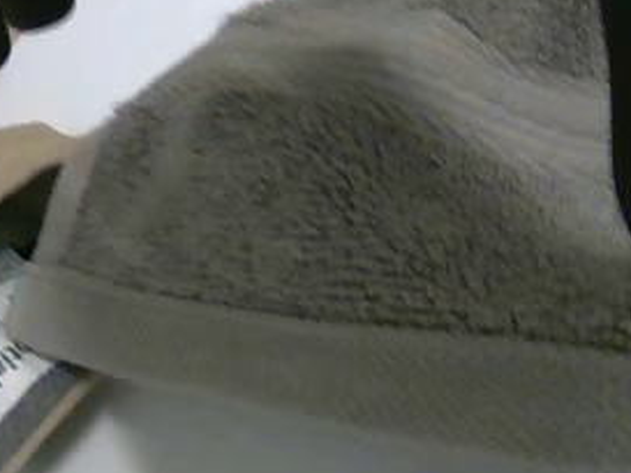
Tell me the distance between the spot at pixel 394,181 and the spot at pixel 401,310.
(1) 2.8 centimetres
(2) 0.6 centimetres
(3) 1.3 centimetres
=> 1
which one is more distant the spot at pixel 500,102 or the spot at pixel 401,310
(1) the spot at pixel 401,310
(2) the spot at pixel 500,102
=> 2
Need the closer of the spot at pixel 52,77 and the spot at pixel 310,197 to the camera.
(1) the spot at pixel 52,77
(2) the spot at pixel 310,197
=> 2
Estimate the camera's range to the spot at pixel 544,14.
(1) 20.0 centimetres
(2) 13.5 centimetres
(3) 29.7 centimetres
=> 1
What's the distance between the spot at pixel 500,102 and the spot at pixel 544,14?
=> 3.0 centimetres.
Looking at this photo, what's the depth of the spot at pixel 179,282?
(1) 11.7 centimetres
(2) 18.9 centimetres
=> 2
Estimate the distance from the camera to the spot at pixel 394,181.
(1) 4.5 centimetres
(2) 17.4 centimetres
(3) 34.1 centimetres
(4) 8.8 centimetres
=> 2
